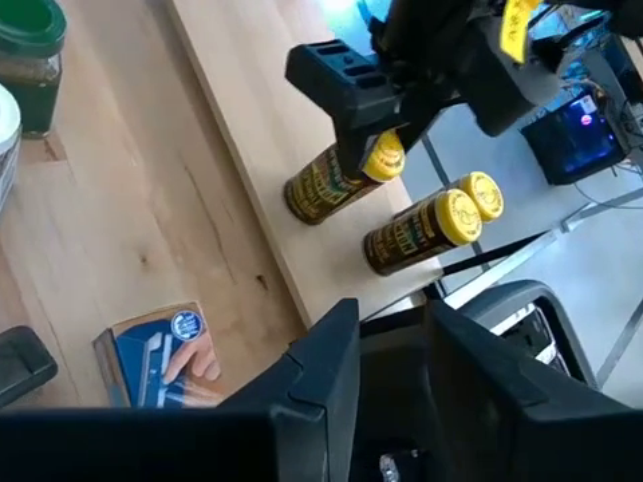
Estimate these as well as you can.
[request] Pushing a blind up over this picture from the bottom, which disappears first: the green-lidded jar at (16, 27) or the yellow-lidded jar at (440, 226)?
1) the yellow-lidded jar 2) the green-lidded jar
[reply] 1
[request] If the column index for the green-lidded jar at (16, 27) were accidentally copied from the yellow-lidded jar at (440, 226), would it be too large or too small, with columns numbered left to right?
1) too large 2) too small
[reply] 1
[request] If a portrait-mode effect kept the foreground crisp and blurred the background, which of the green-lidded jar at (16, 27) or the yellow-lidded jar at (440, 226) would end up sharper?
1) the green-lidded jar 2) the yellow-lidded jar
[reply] 1
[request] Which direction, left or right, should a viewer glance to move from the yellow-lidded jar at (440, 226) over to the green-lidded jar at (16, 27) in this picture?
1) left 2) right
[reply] 1
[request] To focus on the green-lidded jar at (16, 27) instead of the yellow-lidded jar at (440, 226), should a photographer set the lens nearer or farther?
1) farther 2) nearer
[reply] 2
